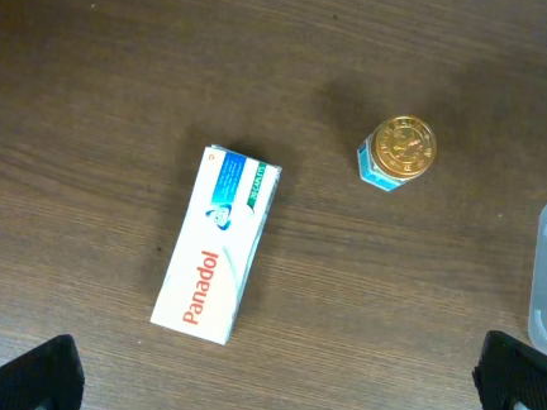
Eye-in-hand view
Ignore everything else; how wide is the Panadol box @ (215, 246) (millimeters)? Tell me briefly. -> In reality, the Panadol box @ (215, 246) is 50 mm wide.
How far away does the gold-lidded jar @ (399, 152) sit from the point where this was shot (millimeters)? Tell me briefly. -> In camera coordinates, the gold-lidded jar @ (399, 152) has a depth of 255 mm.
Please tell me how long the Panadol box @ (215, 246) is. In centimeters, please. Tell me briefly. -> The length of the Panadol box @ (215, 246) is about 12.1 cm.
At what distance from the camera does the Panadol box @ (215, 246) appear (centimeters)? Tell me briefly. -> The range from the camera to the Panadol box @ (215, 246) is 26.4 cm.
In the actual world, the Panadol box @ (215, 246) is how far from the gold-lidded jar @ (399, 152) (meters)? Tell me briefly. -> The estimated distance from the gold-lidded jar @ (399, 152) to the Panadol box @ (215, 246) is 0.130 m.
